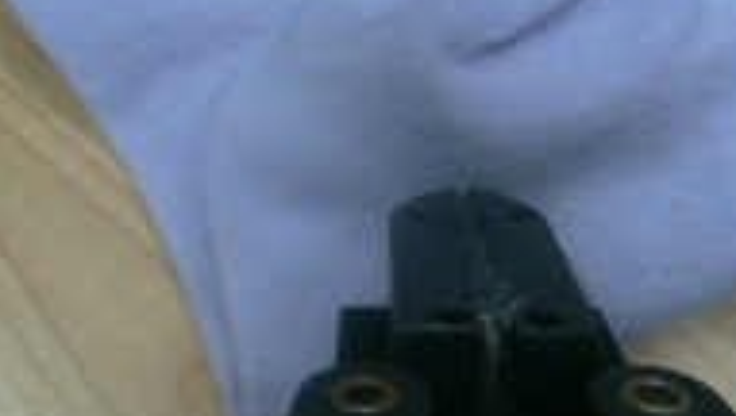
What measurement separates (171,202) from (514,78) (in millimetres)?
44

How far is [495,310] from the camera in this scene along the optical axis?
7.7 cm

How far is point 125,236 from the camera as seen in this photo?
11.5cm

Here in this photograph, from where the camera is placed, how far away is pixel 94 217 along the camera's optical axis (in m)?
0.12

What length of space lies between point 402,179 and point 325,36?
1.8cm

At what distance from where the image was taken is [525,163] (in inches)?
3.68

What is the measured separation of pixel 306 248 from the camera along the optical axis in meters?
0.10

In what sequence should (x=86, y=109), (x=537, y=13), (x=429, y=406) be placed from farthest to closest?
(x=86, y=109) → (x=537, y=13) → (x=429, y=406)

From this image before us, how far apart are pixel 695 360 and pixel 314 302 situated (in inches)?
2.08

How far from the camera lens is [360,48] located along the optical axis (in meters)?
0.09

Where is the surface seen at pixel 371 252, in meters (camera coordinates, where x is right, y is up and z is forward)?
(0.000, -0.005, 0.096)

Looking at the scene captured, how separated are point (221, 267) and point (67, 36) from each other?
0.117 feet

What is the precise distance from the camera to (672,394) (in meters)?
0.07

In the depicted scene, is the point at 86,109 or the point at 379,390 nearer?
the point at 379,390

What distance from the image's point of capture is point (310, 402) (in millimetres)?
71

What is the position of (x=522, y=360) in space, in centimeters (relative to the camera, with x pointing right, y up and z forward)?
(1.4, -1.4, 7.5)

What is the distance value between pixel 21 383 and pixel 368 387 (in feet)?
0.19

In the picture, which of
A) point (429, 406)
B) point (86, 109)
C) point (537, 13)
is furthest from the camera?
point (86, 109)

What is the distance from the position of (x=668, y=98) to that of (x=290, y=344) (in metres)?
0.05

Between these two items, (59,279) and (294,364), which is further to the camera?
(59,279)

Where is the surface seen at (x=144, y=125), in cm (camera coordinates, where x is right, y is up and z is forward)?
(-2.7, 1.0, 10.4)

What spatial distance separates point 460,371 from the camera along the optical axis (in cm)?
7.5

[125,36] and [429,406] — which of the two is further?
[125,36]
